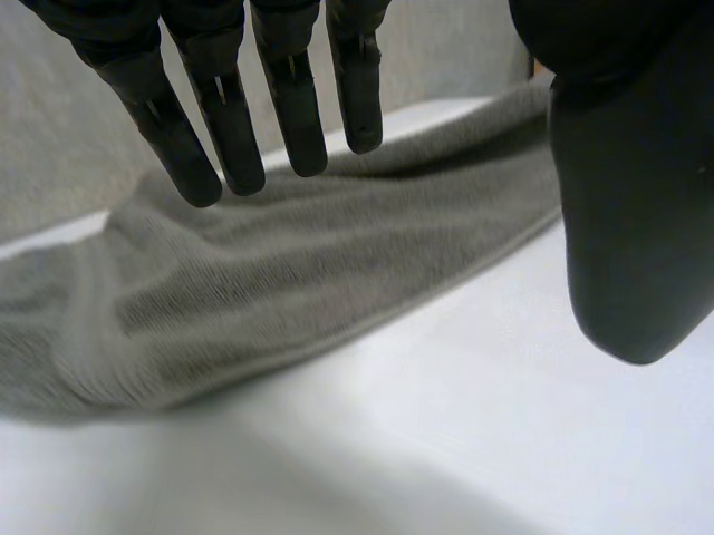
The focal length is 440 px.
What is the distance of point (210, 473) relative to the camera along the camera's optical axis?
218mm

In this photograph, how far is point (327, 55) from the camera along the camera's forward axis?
0.807 metres

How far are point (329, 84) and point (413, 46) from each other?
27.3 centimetres

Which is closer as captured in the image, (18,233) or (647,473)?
(647,473)

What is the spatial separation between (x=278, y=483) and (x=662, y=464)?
0.171 metres

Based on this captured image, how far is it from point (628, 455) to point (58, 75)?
670mm

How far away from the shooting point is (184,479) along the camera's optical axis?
217 mm

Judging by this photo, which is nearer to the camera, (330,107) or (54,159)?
(54,159)

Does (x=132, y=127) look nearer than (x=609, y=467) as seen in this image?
No

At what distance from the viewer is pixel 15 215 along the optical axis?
525 mm

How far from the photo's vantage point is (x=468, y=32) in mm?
1102

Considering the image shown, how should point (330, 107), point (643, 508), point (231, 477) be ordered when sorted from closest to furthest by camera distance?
point (643, 508)
point (231, 477)
point (330, 107)

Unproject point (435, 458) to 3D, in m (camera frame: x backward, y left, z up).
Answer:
(-0.205, -0.036, -0.088)

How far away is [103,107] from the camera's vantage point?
0.568 m

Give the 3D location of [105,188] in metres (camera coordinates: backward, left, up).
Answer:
(-0.590, 0.343, 0.112)

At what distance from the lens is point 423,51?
3.269 ft

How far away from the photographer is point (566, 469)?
0.190 m

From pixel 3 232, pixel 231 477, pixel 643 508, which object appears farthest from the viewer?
pixel 3 232

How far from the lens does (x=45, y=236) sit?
20.78 inches

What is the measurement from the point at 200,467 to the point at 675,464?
22.0 centimetres

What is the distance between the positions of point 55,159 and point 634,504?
65.5 centimetres

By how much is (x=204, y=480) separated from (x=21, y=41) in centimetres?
55.6

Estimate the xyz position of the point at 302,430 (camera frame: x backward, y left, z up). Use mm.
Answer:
(-232, 29, -85)
